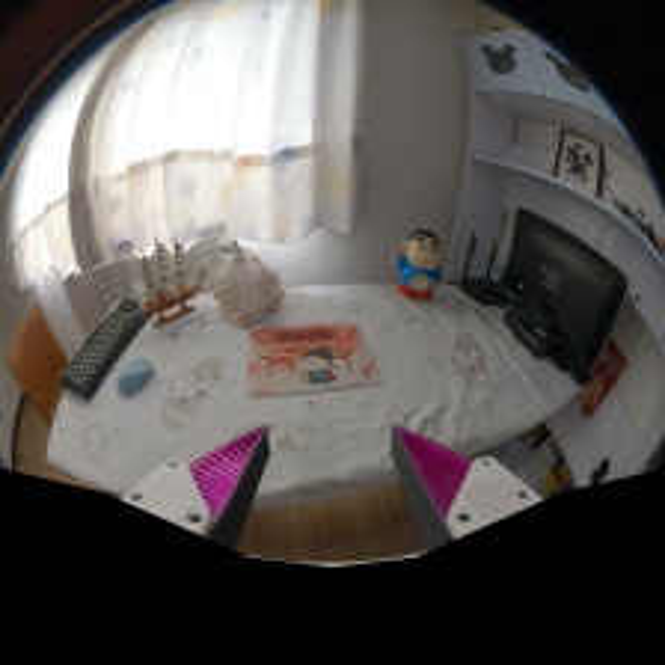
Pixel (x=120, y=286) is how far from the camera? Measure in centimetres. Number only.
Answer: 74
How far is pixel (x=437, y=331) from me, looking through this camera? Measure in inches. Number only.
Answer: 26
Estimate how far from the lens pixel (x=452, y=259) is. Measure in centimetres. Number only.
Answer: 106
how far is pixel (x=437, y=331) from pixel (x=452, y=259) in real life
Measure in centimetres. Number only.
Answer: 58
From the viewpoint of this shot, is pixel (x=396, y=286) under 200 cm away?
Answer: yes
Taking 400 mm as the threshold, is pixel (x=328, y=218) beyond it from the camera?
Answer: yes
